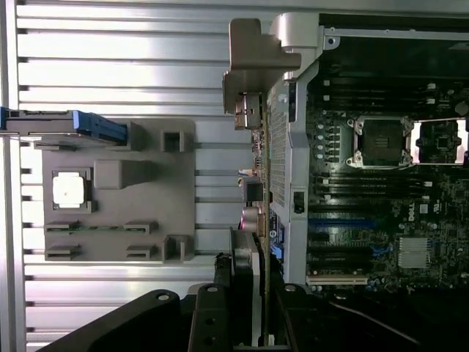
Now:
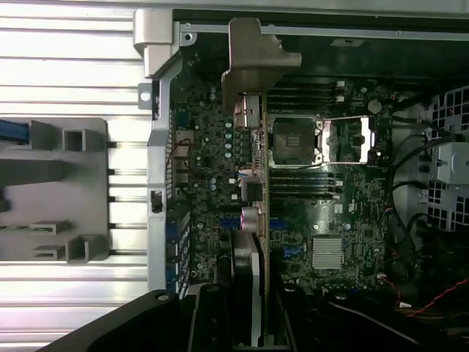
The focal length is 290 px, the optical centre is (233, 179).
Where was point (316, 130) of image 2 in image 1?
[404, 132]
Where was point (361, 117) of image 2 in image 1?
[458, 119]
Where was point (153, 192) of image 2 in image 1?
[296, 193]
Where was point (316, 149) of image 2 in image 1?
[403, 151]
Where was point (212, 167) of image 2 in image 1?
hidden
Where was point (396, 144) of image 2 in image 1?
out of view
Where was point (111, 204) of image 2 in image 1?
[197, 204]
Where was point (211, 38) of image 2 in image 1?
[344, 42]
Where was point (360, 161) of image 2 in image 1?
[454, 162]
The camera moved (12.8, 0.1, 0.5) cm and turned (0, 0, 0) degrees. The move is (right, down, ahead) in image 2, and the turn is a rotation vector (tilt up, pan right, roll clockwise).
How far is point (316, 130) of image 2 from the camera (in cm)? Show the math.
Match in image 1: (404, 132)
Lens distortion: small
Corrected for the turn = (404, 132) rotated by (0, 0, 0) degrees = (404, 132)
Shift in x = 404 − 316 = 88 px
Pixels from centre = 404 − 233 = 171 px
Depth = (focal length × move right − pixels from centre × move ahead) / shift = (290 × 12.8 − 171 × 0.5) / 88 = (3712 − 85.5) / 88 = 3626.5 / 88 = 41.2 cm
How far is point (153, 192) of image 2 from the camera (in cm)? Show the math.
Match in image 1: (296, 193)
Lens distortion: small
Corrected for the turn = (296, 193) rotated by (0, 0, 0) degrees = (296, 193)
Shift in x = 296 − 153 = 143 px
Pixels from centre = 296 − 233 = 63 px
Depth = (focal length × move right − pixels from centre × move ahead) / shift = (290 × 12.8 − 63 × 0.5) / 143 = (3712 − 31.5) / 143 = 3680.5 / 143 = 25.7 cm
